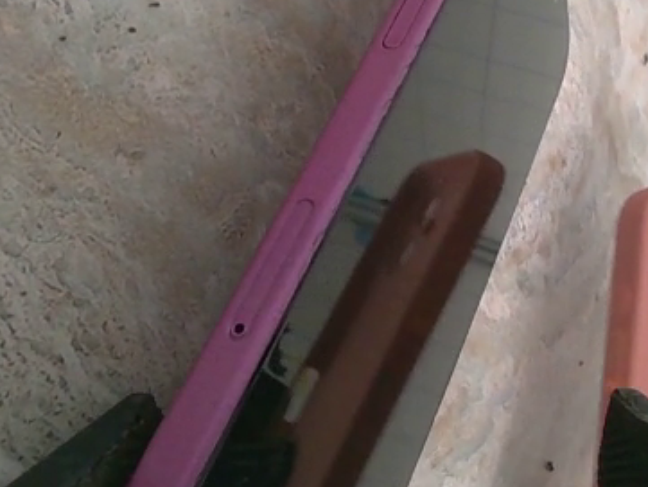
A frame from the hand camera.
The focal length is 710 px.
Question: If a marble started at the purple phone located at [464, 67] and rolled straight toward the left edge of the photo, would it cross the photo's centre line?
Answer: yes

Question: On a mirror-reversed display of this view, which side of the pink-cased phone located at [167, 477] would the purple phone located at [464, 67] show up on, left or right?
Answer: left

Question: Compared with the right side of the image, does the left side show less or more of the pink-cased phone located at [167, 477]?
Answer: more

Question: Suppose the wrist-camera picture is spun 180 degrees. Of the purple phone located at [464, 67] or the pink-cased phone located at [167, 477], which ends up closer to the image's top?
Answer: the pink-cased phone

